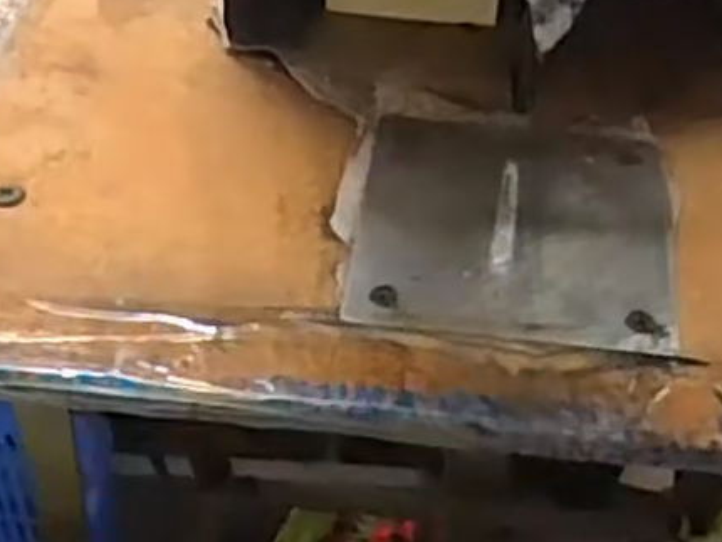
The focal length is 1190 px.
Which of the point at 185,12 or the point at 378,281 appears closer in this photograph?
the point at 378,281

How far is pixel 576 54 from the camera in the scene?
0.573m

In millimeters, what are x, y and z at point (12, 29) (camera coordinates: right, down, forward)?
(-171, -119, 585)

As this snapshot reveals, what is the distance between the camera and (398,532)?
1.188 meters

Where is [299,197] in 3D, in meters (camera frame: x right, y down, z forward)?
(-0.025, -0.031, 0.492)

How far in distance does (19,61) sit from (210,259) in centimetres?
17.2

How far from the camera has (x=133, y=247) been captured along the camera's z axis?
1.543 ft

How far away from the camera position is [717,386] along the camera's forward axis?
42.5 cm

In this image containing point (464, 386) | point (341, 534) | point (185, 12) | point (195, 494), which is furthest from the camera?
point (341, 534)

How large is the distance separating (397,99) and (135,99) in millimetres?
120

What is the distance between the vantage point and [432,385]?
1.388ft

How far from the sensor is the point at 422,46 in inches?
22.51

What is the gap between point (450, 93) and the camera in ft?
1.802

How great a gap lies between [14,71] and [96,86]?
1.63 inches

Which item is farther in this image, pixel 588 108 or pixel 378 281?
pixel 588 108

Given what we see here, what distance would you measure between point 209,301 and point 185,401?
44 millimetres

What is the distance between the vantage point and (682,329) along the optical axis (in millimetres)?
444

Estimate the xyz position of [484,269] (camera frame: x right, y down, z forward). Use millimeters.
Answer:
(48, -1, 464)

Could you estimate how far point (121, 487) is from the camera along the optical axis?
1069mm

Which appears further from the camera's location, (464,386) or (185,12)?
(185,12)

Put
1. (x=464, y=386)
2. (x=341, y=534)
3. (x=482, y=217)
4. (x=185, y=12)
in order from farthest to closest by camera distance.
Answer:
(x=341, y=534) → (x=185, y=12) → (x=482, y=217) → (x=464, y=386)

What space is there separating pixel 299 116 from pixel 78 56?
0.118 meters

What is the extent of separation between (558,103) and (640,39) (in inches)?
2.92
